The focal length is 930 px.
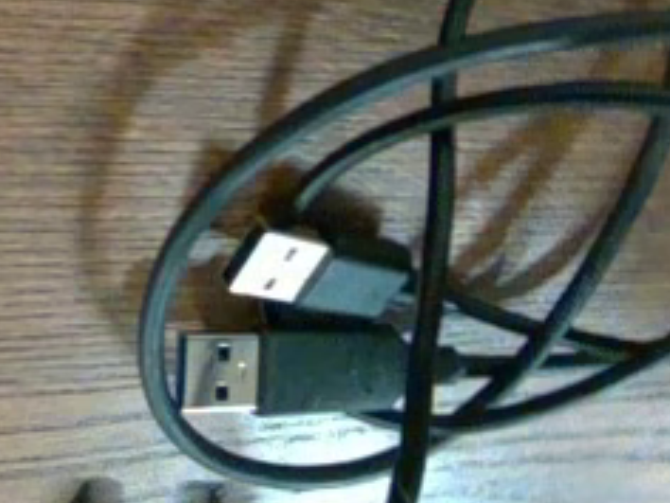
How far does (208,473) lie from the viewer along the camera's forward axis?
0.554 ft

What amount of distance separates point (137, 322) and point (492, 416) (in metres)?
0.071

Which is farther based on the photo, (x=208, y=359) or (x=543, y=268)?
(x=543, y=268)

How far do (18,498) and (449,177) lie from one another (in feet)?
0.299

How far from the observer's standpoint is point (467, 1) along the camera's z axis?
0.457 ft

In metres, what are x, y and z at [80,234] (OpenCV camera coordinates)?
(-0.039, -0.003, 0.136)

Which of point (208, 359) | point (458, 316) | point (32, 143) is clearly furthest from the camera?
point (458, 316)

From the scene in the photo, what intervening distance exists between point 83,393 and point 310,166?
5.3 cm

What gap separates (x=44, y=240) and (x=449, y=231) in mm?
66

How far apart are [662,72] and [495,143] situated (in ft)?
0.103

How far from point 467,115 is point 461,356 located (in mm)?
51

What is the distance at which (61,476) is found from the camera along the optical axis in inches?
6.15

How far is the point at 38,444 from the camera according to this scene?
0.496ft

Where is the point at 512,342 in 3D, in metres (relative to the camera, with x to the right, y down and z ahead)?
(0.032, 0.017, 0.181)

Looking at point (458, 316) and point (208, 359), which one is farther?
point (458, 316)

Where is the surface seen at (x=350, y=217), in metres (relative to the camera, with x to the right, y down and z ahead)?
(0.002, -0.006, 0.153)

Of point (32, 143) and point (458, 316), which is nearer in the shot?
point (32, 143)

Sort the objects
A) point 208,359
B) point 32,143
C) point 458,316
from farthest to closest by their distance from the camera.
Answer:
1. point 458,316
2. point 208,359
3. point 32,143

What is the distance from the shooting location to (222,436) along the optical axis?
0.166m

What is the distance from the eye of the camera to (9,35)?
118mm

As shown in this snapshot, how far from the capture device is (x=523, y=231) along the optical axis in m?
0.169

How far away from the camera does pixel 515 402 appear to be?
0.184 m

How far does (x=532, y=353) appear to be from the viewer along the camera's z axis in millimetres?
175
